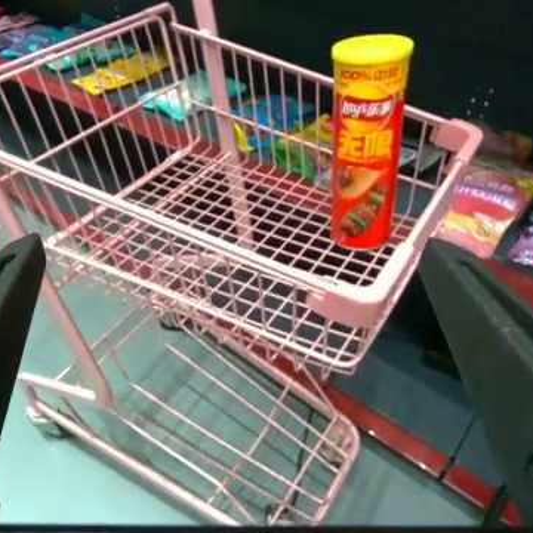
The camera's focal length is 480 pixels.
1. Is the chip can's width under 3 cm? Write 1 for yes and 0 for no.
0
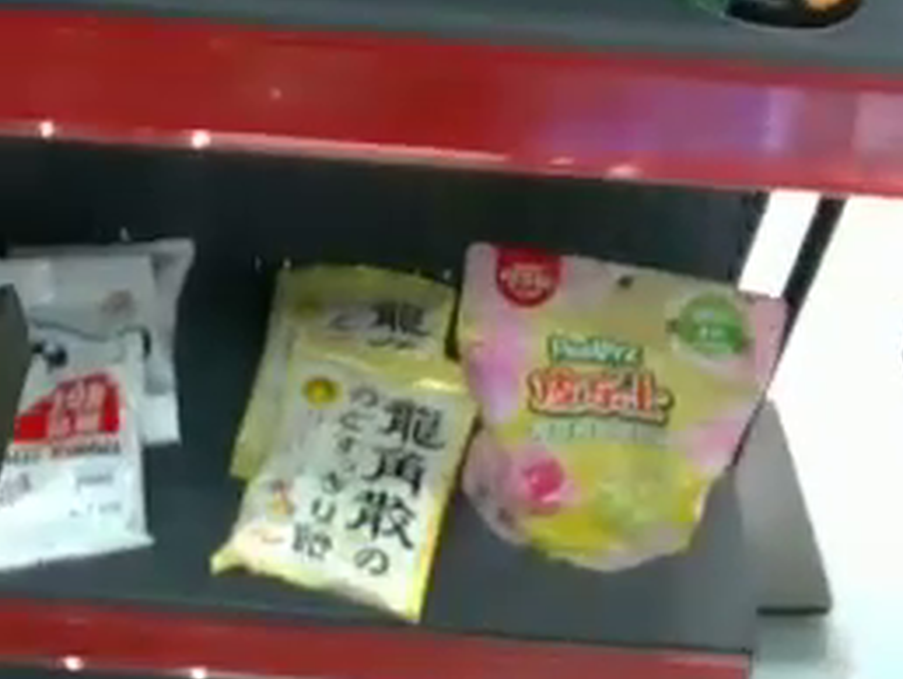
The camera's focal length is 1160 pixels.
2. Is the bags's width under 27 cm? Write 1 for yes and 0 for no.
1
